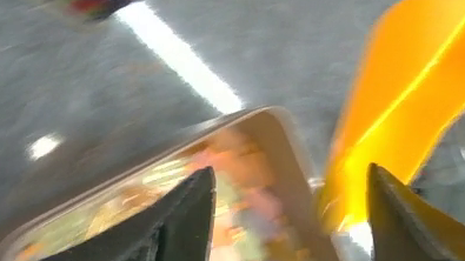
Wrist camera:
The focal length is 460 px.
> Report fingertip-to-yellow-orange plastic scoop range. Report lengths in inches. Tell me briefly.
Around 2.6in, I'd say.
